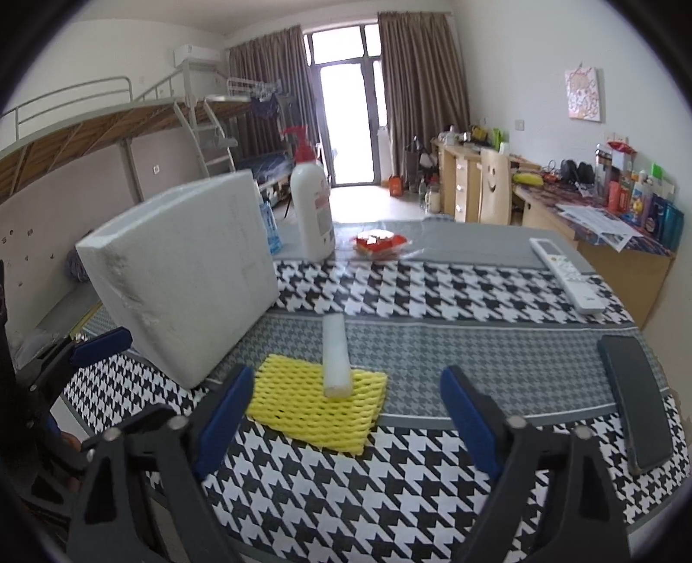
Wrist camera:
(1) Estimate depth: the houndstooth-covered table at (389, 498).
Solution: 13.4cm
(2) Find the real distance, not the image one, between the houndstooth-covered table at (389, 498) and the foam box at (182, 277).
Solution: 22.9cm
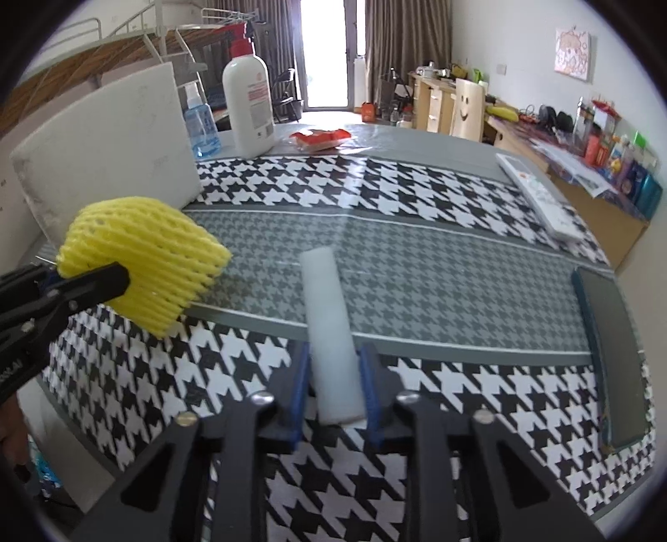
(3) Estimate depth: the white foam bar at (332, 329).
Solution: 13.2cm
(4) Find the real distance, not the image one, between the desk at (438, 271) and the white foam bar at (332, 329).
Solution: 8.8cm
